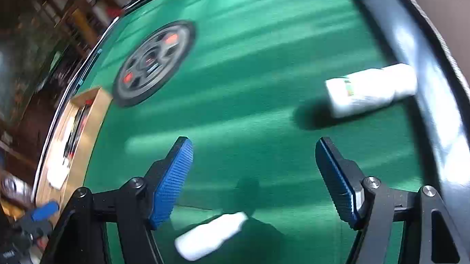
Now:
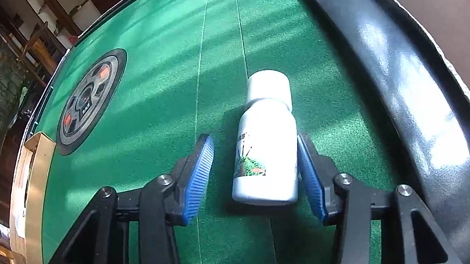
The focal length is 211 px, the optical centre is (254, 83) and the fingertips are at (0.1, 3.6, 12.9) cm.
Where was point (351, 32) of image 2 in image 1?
[391, 35]
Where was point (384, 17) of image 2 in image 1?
[416, 29]
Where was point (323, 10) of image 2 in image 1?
[370, 13]
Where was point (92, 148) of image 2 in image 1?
[160, 100]
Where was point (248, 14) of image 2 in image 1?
[312, 5]
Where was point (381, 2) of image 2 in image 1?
[414, 16]
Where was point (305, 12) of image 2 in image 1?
[356, 11]
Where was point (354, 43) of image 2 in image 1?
[393, 45]
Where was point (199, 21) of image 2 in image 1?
[269, 5]
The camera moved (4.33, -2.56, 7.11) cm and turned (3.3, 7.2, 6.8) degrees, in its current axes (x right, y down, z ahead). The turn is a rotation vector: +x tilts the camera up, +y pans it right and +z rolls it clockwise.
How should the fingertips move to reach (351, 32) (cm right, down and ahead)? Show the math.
Same point in image 1: (391, 35)
Lens distortion: too large to triangulate
Depth ≈ 15.8 cm
Right of the camera ≈ 8.1 cm
Down from the camera ≈ -4.3 cm
From the fingertips = (right, down, depth) − fingertips = (8.1, -4.3, 15.8) − (0.1, 3.6, 12.9) = (8.0, -7.9, 2.9) cm
Would the fingertips close on that exact spot? no
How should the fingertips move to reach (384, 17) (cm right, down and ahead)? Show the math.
Same point in image 1: (416, 29)
Lens distortion: too large to triangulate
Depth ≈ 15.7 cm
Right of the camera ≈ 11.7 cm
Down from the camera ≈ -6.0 cm
From the fingertips = (right, down, depth) − fingertips = (11.7, -6.0, 15.7) − (0.1, 3.6, 12.9) = (11.6, -9.6, 2.8) cm
Would the fingertips close on that exact spot? no
